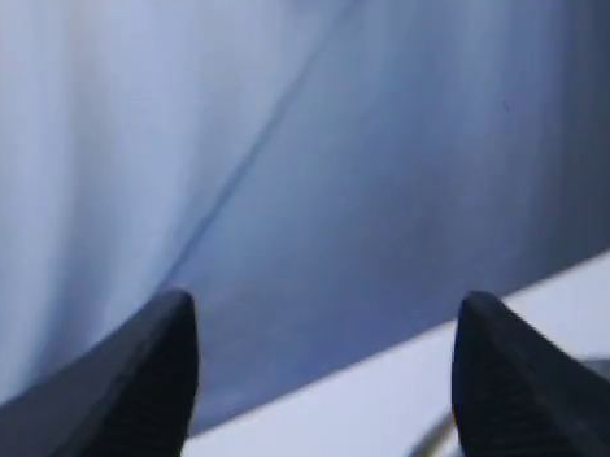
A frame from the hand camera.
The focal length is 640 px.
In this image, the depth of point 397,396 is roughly 20.6 inches.
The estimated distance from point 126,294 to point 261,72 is 17.7 inches.
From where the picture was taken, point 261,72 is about 37.8 inches away.
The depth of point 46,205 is 40.5 inches.
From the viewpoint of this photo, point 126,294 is 43.9 inches away.
